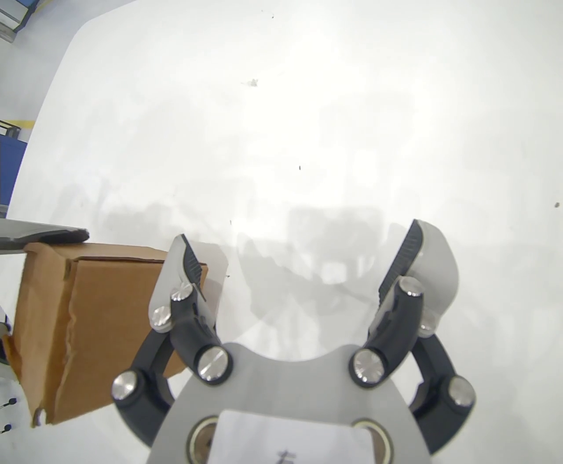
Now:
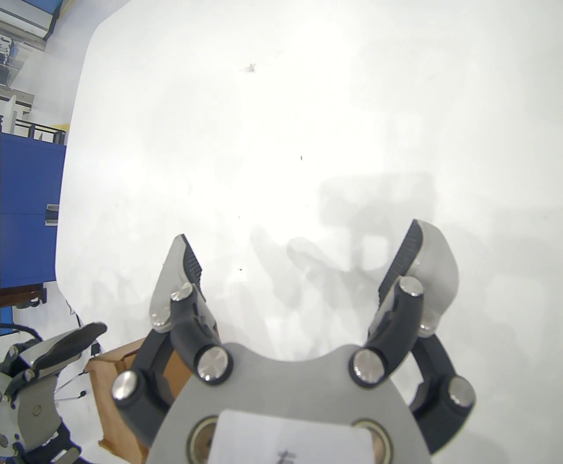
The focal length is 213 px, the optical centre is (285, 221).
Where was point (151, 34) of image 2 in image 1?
[147, 39]
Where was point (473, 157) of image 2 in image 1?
[452, 180]
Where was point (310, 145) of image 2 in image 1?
[307, 159]
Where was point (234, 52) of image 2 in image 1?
[236, 68]
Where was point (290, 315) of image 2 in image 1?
[280, 326]
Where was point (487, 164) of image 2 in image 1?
[463, 186]
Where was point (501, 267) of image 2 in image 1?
[478, 275]
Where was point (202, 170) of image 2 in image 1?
[191, 174]
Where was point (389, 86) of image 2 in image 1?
[381, 115]
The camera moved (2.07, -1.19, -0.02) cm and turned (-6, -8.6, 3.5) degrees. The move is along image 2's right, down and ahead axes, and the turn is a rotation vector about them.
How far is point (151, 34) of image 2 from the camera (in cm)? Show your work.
In image 1: (147, 39)
Lens distortion: too large to triangulate
Estimated depth ~ 28.6 cm
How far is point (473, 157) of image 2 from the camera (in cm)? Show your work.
In image 1: (452, 180)
Lens distortion: too large to triangulate
Estimated depth ~ 11.6 cm
